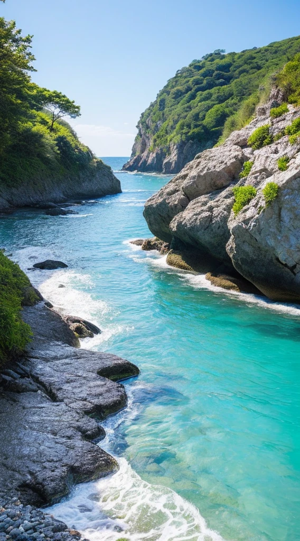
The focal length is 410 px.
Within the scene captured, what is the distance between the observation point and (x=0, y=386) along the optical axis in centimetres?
840

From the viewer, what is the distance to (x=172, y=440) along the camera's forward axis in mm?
8438

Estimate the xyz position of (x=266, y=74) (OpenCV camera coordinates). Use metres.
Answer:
(22.54, -37.87, 79.56)

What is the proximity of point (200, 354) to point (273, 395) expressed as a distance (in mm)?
2797

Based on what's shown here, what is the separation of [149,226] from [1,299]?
15335 millimetres

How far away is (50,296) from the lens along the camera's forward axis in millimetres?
17375

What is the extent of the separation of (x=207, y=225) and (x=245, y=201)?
244 centimetres

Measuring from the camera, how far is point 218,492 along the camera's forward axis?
7105 mm

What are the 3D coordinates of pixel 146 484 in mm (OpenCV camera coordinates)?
(-60, 3705, 7129)

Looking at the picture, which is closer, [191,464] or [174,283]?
[191,464]

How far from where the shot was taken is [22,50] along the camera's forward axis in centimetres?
3472

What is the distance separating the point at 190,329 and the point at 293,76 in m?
12.5

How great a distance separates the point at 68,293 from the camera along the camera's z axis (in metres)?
17.9

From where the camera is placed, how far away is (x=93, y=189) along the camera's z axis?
59.0m

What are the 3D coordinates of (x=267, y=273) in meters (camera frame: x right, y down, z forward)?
(4.49, 0.11, 15.70)

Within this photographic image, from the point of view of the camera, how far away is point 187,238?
66.4 feet

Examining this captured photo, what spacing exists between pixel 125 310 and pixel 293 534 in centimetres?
1057

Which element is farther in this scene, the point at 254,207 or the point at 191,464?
the point at 254,207

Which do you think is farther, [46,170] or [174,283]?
[46,170]

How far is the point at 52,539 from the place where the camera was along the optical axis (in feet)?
17.0

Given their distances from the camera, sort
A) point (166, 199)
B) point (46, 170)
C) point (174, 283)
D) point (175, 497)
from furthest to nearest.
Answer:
point (46, 170) > point (166, 199) > point (174, 283) > point (175, 497)

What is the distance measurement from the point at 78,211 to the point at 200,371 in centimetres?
3543

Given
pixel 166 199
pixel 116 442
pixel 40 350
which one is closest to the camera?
pixel 116 442
